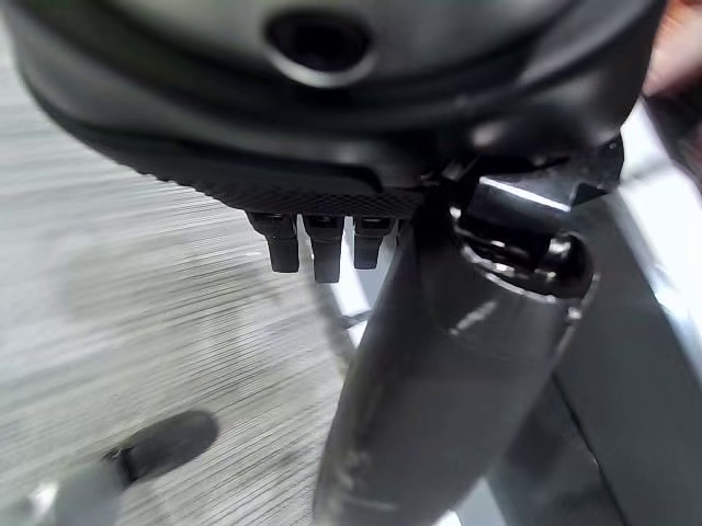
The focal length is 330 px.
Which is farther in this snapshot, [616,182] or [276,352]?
[276,352]

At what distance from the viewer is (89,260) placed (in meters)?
0.541

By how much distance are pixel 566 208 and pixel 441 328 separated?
3.2 cm

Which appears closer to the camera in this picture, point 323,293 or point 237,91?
point 237,91

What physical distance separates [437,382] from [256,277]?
61.3 cm

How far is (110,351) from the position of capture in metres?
0.520

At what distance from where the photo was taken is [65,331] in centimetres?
50.4

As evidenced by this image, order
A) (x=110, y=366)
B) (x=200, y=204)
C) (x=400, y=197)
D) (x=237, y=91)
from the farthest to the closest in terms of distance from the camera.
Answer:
(x=200, y=204)
(x=110, y=366)
(x=400, y=197)
(x=237, y=91)

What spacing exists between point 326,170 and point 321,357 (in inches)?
24.50

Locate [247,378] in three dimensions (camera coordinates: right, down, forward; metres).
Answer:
(-0.211, 0.180, 0.589)

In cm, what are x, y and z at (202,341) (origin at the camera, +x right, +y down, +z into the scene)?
(-28.3, 11.1, 57.5)

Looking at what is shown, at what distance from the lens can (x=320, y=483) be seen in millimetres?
102

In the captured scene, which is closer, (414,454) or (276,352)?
(414,454)

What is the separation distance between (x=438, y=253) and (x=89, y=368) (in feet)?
2.079

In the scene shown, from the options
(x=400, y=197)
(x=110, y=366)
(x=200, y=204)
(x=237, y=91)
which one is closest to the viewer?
(x=237, y=91)

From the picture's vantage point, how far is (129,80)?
1.87 inches

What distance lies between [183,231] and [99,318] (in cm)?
19.1

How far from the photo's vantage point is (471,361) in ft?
0.219

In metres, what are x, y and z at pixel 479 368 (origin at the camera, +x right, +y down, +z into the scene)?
(0.023, 0.019, 0.067)

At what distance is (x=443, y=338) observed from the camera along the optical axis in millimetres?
67

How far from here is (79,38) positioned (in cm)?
4.3

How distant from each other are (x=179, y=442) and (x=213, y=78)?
24.32 inches

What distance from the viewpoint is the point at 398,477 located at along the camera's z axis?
0.083 meters
